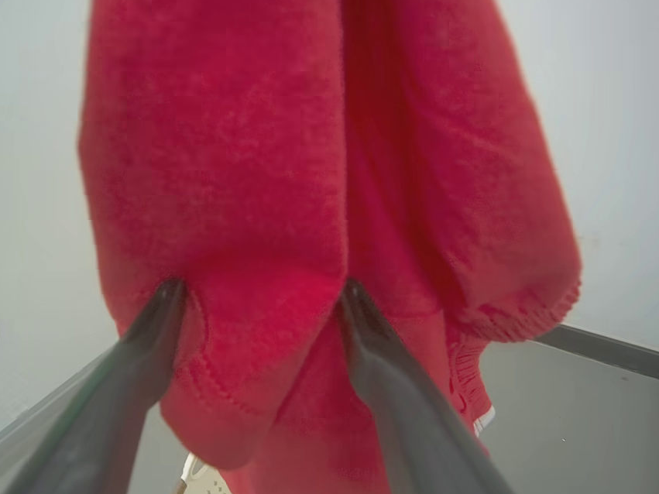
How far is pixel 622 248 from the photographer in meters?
0.522

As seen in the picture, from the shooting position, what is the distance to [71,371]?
1.939 feet

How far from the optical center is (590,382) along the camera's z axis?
23.97 inches

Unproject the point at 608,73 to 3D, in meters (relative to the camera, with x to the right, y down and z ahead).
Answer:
(0.293, -0.182, 0.447)

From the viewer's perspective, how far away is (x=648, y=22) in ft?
1.336

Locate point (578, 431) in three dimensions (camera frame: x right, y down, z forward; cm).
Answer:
(34.9, 25.9, 54.9)

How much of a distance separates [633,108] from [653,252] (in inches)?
7.08

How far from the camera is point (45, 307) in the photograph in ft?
1.773

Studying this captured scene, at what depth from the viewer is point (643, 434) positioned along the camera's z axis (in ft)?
1.745

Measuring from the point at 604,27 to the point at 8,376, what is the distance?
88.3 centimetres

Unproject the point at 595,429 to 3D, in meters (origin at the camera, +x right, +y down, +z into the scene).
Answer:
(0.370, 0.255, 0.548)

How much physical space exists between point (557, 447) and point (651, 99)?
0.440 metres

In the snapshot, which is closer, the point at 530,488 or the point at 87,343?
the point at 530,488

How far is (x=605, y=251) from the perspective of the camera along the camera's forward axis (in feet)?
1.759

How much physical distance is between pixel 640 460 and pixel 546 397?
12.9cm

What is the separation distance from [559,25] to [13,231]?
730 millimetres

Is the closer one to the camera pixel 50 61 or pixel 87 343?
pixel 50 61

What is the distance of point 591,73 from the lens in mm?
455

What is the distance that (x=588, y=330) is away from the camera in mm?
605

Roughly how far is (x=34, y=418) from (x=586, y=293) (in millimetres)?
871
